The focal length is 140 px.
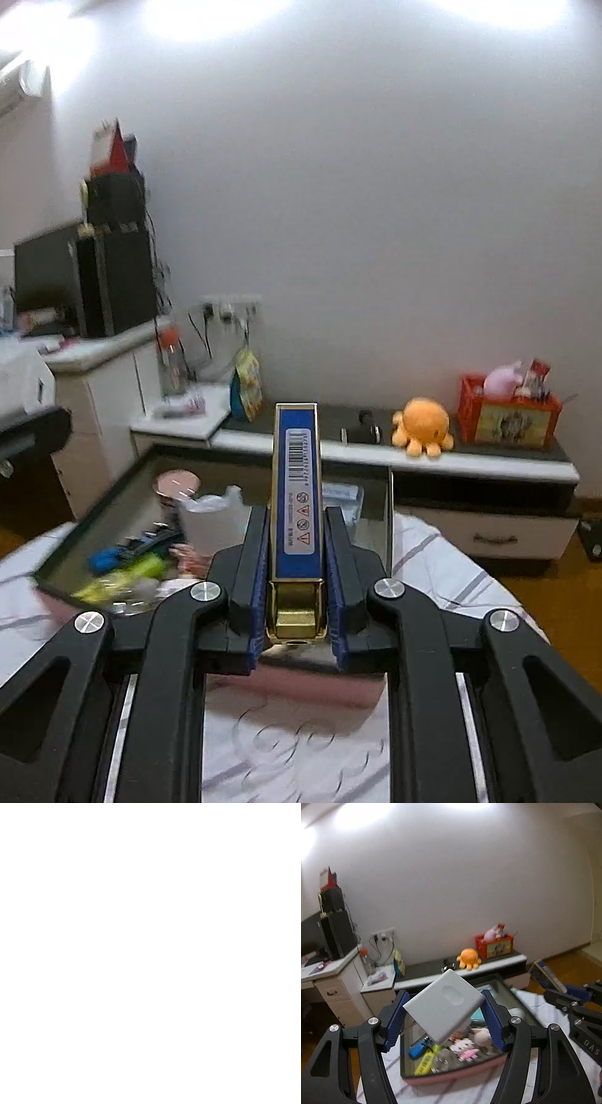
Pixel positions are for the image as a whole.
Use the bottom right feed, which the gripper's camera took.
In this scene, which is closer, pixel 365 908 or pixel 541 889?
pixel 365 908

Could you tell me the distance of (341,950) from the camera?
33.59 inches

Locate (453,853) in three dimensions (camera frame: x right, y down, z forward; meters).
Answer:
(0.031, -0.888, 1.048)

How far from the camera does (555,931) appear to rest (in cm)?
159.2

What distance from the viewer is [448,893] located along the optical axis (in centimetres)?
117.7

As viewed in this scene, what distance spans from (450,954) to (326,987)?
1.14 meters

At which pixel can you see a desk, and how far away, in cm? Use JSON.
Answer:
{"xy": [332, 968], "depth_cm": 71.3}

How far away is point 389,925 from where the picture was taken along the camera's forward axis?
3.856 feet

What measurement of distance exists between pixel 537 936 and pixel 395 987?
1.68m

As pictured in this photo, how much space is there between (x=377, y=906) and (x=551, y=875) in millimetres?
2041

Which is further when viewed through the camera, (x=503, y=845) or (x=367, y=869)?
(x=503, y=845)

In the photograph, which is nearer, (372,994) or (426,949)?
(372,994)

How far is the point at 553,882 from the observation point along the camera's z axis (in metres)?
1.32

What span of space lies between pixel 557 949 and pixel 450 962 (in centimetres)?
169.0

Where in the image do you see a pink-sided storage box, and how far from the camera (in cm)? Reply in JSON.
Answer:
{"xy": [453, 1074], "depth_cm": 17.2}

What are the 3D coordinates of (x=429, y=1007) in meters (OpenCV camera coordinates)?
(-0.014, 0.036, 0.088)

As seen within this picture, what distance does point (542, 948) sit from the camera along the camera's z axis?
64.11 inches

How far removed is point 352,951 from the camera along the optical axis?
997 mm

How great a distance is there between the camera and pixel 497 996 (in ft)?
1.25

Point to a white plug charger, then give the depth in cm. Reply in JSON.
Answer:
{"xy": [444, 1004], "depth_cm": 9.1}
